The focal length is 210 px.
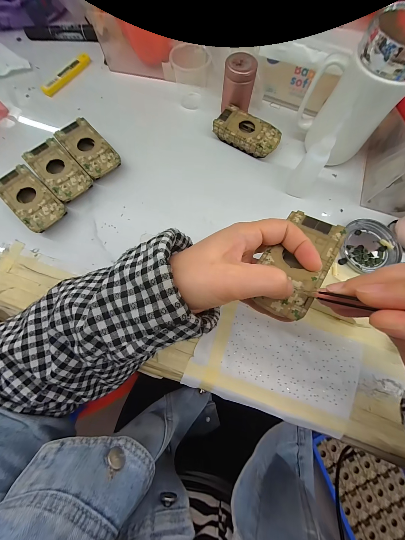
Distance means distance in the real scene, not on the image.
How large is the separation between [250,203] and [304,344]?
20.7cm

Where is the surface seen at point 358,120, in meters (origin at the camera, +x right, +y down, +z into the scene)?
(0.193, -0.184, 0.253)

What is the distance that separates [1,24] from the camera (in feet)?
1.21

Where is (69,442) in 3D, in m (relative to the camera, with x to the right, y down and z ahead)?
(-0.116, 0.150, 0.178)

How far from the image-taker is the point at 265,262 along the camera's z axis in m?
0.17

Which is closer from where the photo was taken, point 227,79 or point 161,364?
point 161,364

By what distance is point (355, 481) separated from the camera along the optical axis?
81.7 cm

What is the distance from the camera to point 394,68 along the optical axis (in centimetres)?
20.8

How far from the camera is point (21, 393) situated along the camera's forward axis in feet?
0.55

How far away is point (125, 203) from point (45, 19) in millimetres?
424

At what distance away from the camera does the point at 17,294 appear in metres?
0.26

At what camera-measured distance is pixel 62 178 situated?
27.1cm

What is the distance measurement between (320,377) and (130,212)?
318mm

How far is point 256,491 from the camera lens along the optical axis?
227 mm

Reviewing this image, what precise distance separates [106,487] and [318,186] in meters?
0.41

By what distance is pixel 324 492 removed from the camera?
752mm

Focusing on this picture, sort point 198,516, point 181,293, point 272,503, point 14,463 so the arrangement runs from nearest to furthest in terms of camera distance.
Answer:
point 181,293 → point 14,463 → point 198,516 → point 272,503

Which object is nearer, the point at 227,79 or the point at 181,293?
the point at 181,293

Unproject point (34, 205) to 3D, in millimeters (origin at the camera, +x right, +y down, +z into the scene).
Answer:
(-213, -82, 260)

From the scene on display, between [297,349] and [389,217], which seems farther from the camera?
[389,217]

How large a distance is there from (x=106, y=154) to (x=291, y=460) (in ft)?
1.86

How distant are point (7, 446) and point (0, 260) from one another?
0.694 feet

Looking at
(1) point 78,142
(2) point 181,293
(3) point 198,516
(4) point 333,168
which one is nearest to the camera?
(2) point 181,293
